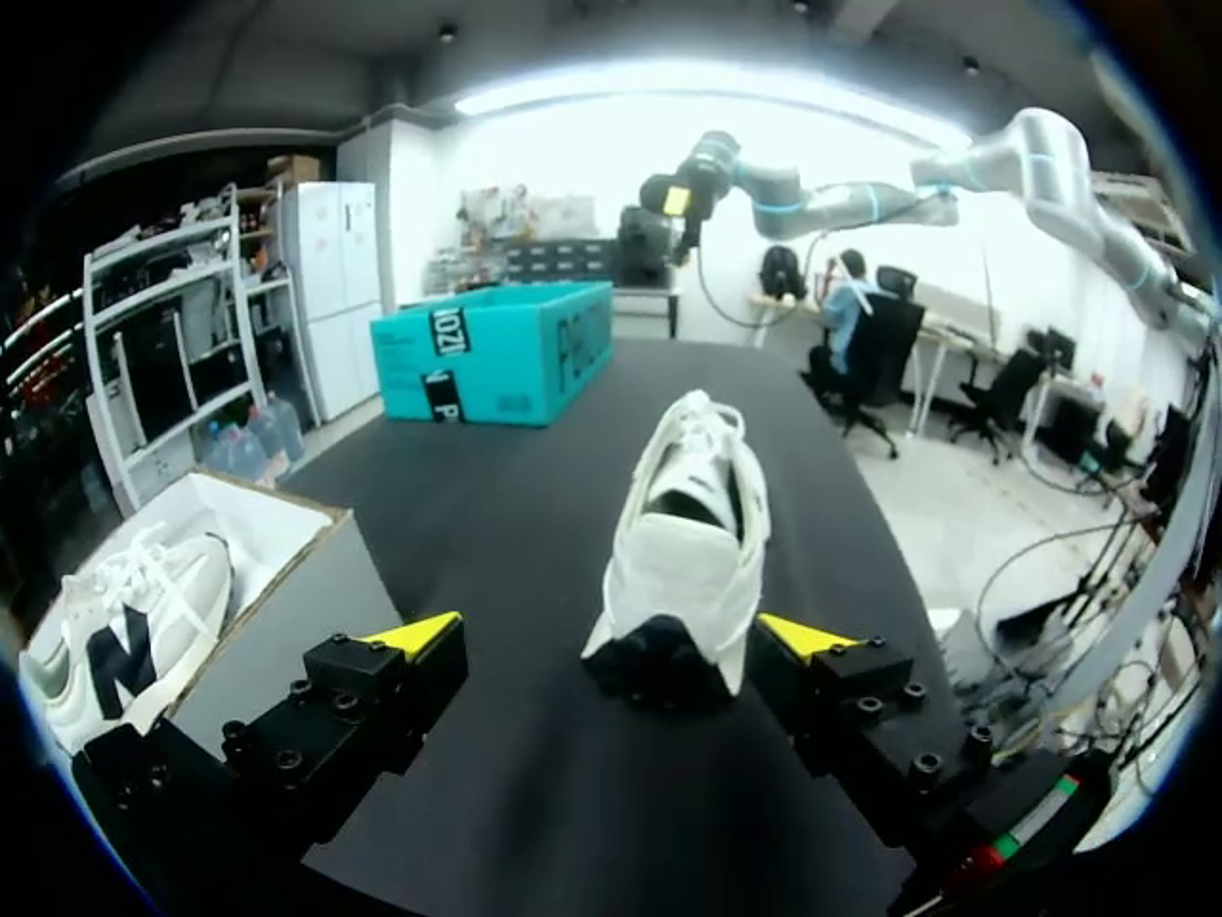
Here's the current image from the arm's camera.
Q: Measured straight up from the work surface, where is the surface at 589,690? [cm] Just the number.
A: 0.0
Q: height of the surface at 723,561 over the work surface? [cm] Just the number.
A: 10.2
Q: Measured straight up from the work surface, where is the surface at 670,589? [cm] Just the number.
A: 9.0
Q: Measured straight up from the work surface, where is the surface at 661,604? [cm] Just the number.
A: 8.3
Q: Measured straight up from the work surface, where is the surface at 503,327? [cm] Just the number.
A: 13.3
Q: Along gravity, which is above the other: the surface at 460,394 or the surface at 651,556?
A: surface at 651,556
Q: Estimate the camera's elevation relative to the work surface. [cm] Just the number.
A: 21.4
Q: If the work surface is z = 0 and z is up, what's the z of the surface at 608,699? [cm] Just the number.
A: 0.0
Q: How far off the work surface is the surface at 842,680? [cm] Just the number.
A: 15.1
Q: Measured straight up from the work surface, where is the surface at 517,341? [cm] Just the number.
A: 11.4
